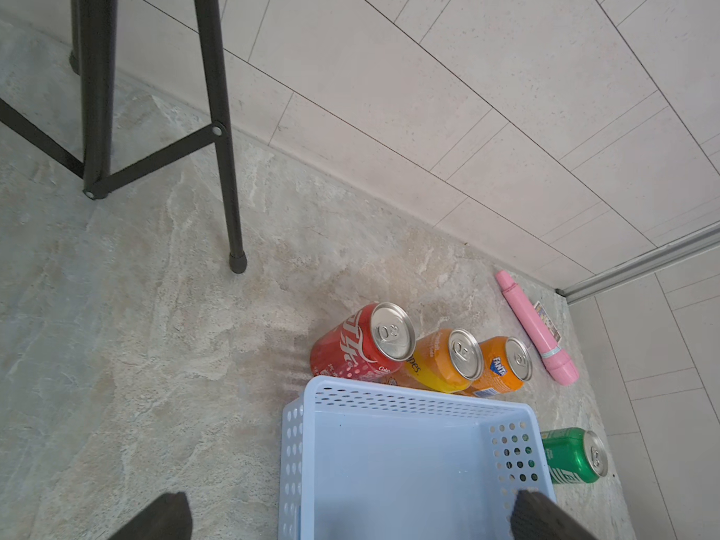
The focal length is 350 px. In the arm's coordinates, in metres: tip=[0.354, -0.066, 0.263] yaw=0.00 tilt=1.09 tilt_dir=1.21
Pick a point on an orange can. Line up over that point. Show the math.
Orange can: pixel (442, 366)
Going straight down, the gripper lands at: (177, 511)
Offset right in the picture ≈ 0.204 m
Offset up in the picture ≈ 0.121 m
Picture right, in the arm's axes = (cos(yaw), sin(yaw)) = (cos(0.00), sin(0.00)) = (1.000, 0.000)
Picture up, in the arm's axes = (-sin(yaw), cos(yaw)) = (0.000, 1.000)
Move = offset right × picture right + offset up × picture up = 0.204 × (1.000, 0.000) + 0.121 × (0.000, 1.000) = (0.204, 0.121) m
Target = tip + move = (0.354, -0.066) + (0.204, 0.121) = (0.558, 0.055) m
Length of the move = √(0.204² + 0.121²) = 0.237 m
Lined up before moving (within 0.02 m)? 0.237 ≥ 0.02, so no
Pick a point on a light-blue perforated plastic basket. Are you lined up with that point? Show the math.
Light-blue perforated plastic basket: pixel (407, 468)
Going straight down, the gripper lands at: (177, 511)
Offset right in the picture ≈ 0.239 m
Offset up in the picture ≈ 0.042 m
Picture right, in the arm's axes = (cos(yaw), sin(yaw)) = (cos(0.00), sin(0.00)) = (1.000, 0.000)
Picture up, in the arm's axes = (-sin(yaw), cos(yaw)) = (0.000, 1.000)
Move = offset right × picture right + offset up × picture up = 0.239 × (1.000, 0.000) + 0.042 × (0.000, 1.000) = (0.239, 0.042) m
Target = tip + move = (0.354, -0.066) + (0.239, 0.042) = (0.593, -0.024) m
Length of the move = √(0.239² + 0.042²) = 0.243 m
Lined up (within 0.02 m)? 0.243 ≥ 0.02, so no
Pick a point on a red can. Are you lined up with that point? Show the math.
Red can: pixel (366, 349)
Going straight down, the gripper lands at: (177, 511)
Offset right in the picture ≈ 0.109 m
Offset up in the picture ≈ 0.117 m
Picture right, in the arm's axes = (cos(yaw), sin(yaw)) = (cos(0.00), sin(0.00)) = (1.000, 0.000)
Picture up, in the arm's axes = (-sin(yaw), cos(yaw)) = (0.000, 1.000)
Move = offset right × picture right + offset up × picture up = 0.109 × (1.000, 0.000) + 0.117 × (0.000, 1.000) = (0.109, 0.117) m
Target = tip + move = (0.354, -0.066) + (0.109, 0.117) = (0.463, 0.051) m
Length of the move = √(0.109² + 0.117²) = 0.160 m
Lined up (within 0.02 m)? 0.160 ≥ 0.02, so no
